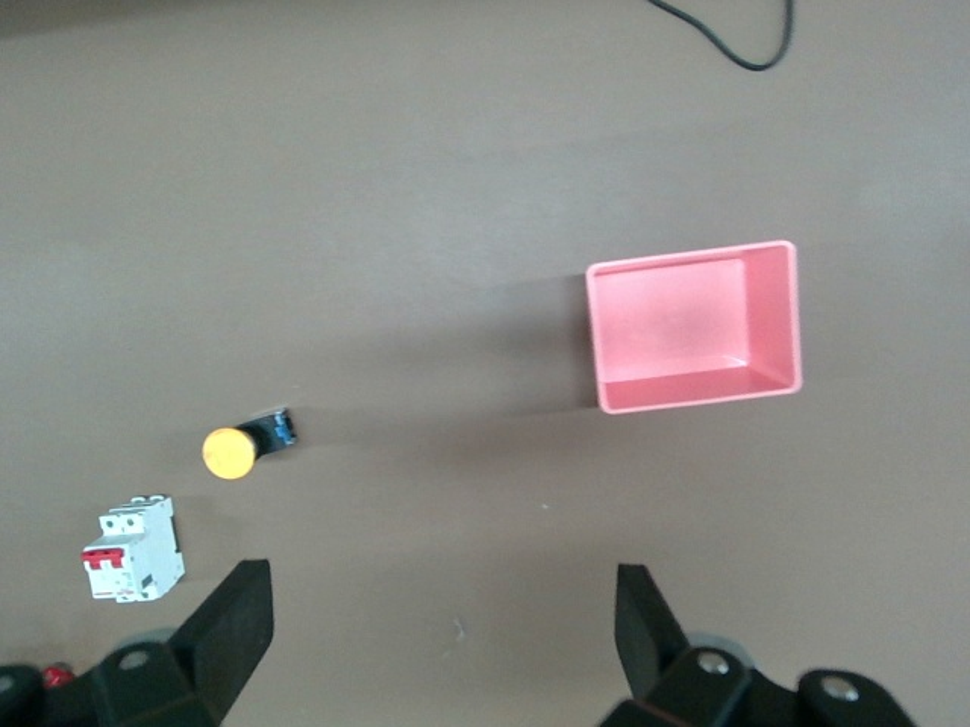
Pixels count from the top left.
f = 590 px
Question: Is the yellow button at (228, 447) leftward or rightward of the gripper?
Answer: left

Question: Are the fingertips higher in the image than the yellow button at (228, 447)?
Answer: no

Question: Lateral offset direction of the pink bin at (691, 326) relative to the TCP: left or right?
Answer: right

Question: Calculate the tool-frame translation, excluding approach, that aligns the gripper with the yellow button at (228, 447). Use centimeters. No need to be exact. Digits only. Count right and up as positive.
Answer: (-18, -3)

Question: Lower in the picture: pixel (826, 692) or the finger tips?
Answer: pixel (826, 692)

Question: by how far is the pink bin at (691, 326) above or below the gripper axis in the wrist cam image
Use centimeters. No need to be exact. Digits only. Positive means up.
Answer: +5

